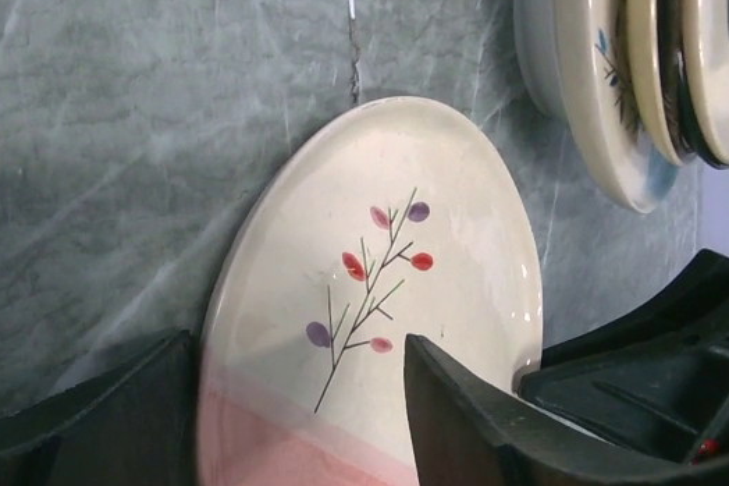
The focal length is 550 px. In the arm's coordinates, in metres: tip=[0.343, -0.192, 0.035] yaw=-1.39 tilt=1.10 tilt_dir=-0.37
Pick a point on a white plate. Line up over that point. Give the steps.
White plate: at (726, 81)
Spot straight below the gripper: (258, 338)
Error right in the image ≈ 0.256 m
Error up in the image ≈ 0.123 m
Image right, in the arm's axes = (cos(yaw), sin(yaw)) = (cos(-1.39), sin(-1.39)) = (0.180, -0.984)
Image up, in the arm's axes = (-sin(yaw), cos(yaw)) = (0.984, 0.180)
Move = error right * image right + error up * image up = 0.256 * (0.180, -0.984) + 0.123 * (0.984, 0.180) = (0.167, -0.230) m
Goal = tip + move = (0.343, -0.192) + (0.167, -0.230) = (0.510, -0.422) m
Length of the move = sqrt(0.167^2 + (-0.230)^2) = 0.284 m
Lined up already (within 0.02 m)? 0.284 >= 0.02, so no
